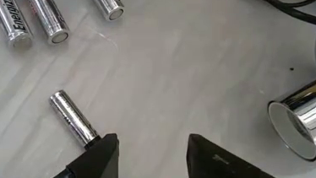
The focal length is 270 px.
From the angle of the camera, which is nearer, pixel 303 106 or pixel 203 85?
pixel 303 106

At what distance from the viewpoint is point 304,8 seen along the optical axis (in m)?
0.249

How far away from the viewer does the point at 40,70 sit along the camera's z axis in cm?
14.5

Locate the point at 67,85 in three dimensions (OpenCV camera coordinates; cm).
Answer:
(-5.1, -0.2, 14.7)

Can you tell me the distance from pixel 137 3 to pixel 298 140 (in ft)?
0.430

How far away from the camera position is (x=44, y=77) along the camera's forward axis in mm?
144

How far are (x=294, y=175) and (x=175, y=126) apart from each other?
8.3 cm

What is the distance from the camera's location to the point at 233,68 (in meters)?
0.197

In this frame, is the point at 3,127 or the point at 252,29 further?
the point at 252,29

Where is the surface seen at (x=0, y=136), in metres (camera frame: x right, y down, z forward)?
(-0.077, 0.024, 0.124)

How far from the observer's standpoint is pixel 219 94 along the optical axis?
0.184m

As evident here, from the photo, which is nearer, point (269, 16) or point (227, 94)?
point (227, 94)

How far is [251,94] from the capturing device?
19.4 cm

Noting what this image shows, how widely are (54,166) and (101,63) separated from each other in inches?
2.55

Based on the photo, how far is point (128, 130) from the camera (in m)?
0.151

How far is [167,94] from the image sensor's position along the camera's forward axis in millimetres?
169

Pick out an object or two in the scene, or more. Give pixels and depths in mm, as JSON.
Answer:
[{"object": "small silvery battery", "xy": [73, 117], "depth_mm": 140}]

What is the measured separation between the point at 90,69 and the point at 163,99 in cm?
4.7
